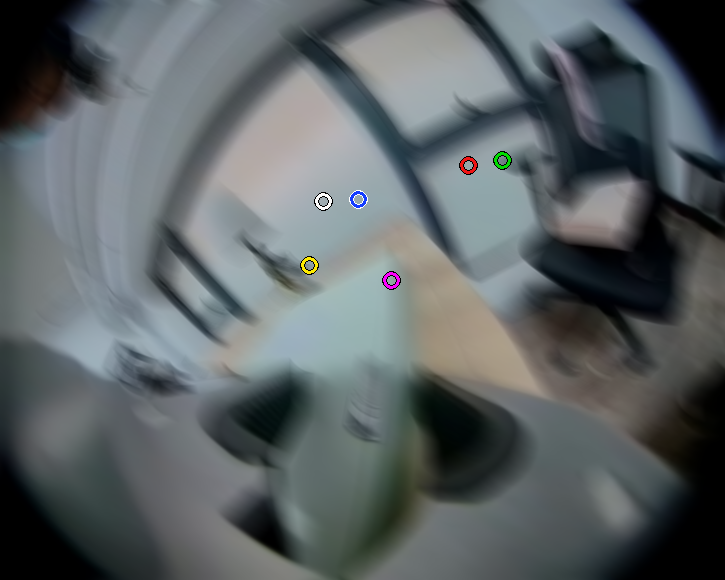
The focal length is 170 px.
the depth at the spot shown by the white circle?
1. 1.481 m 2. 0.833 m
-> 2. 0.833 m
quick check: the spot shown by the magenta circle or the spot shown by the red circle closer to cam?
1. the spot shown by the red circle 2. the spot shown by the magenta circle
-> 2. the spot shown by the magenta circle
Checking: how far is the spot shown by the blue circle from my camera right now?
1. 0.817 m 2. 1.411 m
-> 1. 0.817 m
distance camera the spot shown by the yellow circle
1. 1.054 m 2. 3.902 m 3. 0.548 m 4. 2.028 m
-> 1. 1.054 m
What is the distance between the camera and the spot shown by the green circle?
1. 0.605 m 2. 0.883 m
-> 1. 0.605 m
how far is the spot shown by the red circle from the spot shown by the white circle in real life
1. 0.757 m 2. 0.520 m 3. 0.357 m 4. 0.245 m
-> 1. 0.757 m
